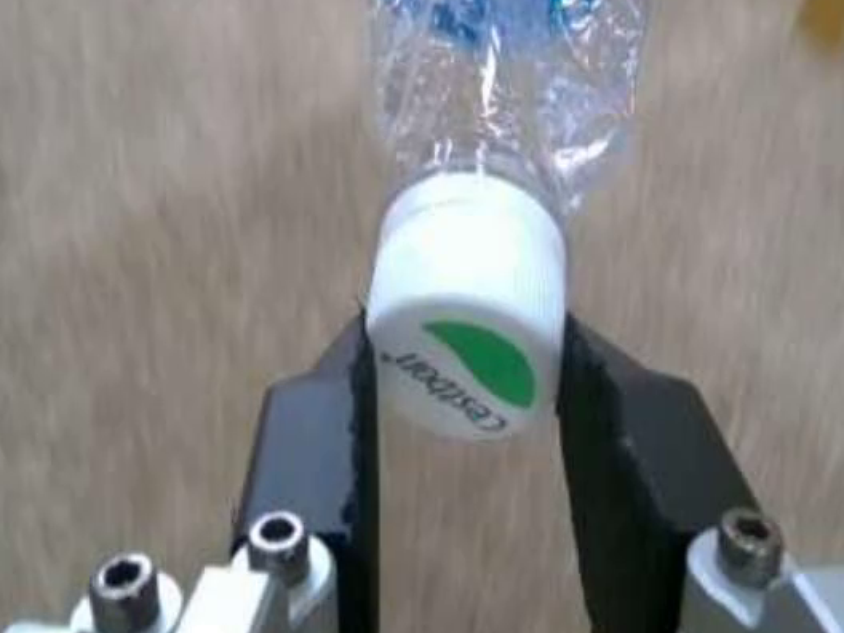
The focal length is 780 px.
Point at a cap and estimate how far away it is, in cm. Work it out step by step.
Pixel: (469, 288)
Endpoints: (370, 294), (564, 316)
Span in pixels = sqrt((564 - 370)^2 + (316 - 294)^2) = 195 px
Real span: about 3.0 cm
Depth = focal length * real span / span in pixels = 780 * 3.0 / 195 = 12.0 cm
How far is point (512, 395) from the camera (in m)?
0.12
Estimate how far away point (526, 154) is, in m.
0.13
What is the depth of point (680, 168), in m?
0.30
